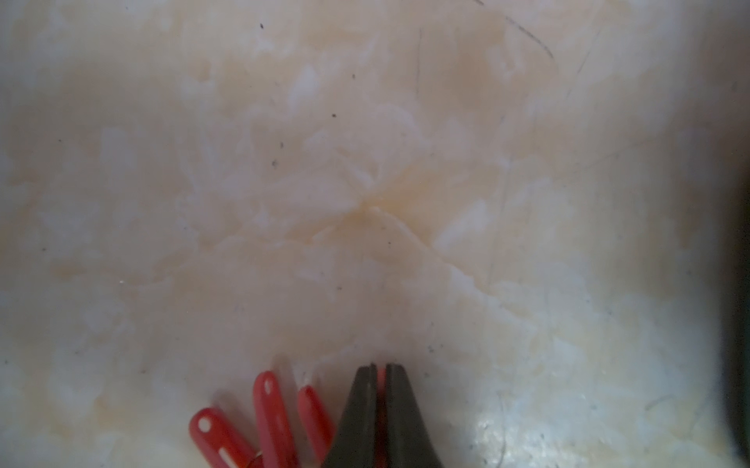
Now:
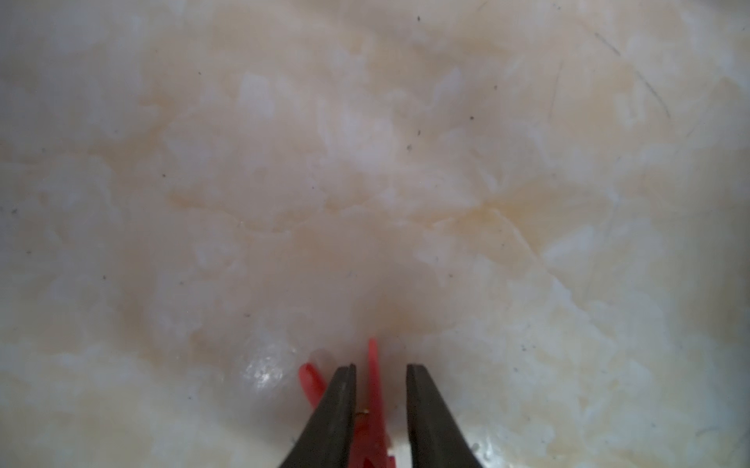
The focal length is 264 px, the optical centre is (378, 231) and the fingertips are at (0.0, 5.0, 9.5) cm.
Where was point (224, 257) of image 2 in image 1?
[112, 318]
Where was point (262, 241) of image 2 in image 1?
[145, 294]
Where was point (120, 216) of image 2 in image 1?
[8, 298]
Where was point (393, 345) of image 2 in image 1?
[292, 374]
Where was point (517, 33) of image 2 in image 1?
[367, 11]
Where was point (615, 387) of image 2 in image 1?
[541, 373]
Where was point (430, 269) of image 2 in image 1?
[317, 285]
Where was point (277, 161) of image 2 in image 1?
[147, 210]
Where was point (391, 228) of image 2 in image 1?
[270, 251]
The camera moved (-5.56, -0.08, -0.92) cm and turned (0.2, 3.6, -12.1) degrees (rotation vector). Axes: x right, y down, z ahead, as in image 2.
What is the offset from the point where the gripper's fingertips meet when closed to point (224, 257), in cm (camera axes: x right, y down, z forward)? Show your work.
Match in image 1: (112, 318)
Lens distortion: small
With the camera's turn undone = (112, 318) rotated by (-0.2, -3.6, 12.1) degrees = (62, 262)
Parallax in x = 62 - 224 = -162 px
Pixels from centre = 62 - 378 = -316 px
Depth = (focal length · move right - pixels from centre · move ahead) / parallax = (264 · (-5.56) - (-316) · (-0.92)) / (-162) = (-1467.84 - 290.72) / (-162) = -1758.56 / (-162) = 10.9 cm
Right of the camera = (x - centre x) · depth / focal length = (224 - 378) · 10.9 / 264 = -6.4 cm
Down from the camera = (y - centre y) · depth / focal length = (257 - 231) · 10.9 / 264 = 1.1 cm
From the fingertips = (right, down, depth) - fingertips = (-6.4, 1.1, 10.9) - (0.0, 5.0, 9.5) = (-6.4, -3.9, 1.4) cm
Between the fingers? no
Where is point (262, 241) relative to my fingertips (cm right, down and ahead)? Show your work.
Match in image 1: (145, 294)
Lens distortion: small
With the camera's turn undone = (145, 294) rotated by (-0.2, -3.6, 12.1) degrees = (105, 244)
Parallax in x = 105 - 262 = -157 px
Pixels from centre = 105 - 378 = -273 px
Depth = (focal length · move right - pixels from centre · move ahead) / parallax = (264 · (-5.56) - (-273) · (-0.92)) / (-157) = (-1467.84 - 251.16) / (-157) = -1719 / (-157) = 10.9 cm
Right of the camera = (x - centre x) · depth / focal length = (262 - 378) · 10.9 / 264 = -4.8 cm
Down from the camera = (y - centre y) · depth / focal length = (241 - 231) · 10.9 / 264 = 0.4 cm
From the fingertips = (right, down, depth) - fingertips = (-4.8, 0.4, 10.9) - (0.0, 5.0, 9.5) = (-4.8, -4.6, 1.4) cm
Between the fingers? no
